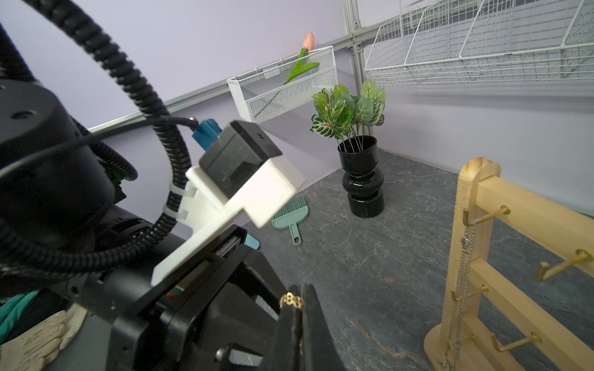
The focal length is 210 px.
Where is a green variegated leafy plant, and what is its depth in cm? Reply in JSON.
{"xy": [347, 112], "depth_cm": 42.6}
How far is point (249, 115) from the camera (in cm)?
50.3
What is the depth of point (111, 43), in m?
0.083
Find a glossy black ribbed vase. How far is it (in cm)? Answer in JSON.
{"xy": [362, 178], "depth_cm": 49.8}
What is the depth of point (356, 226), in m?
0.530
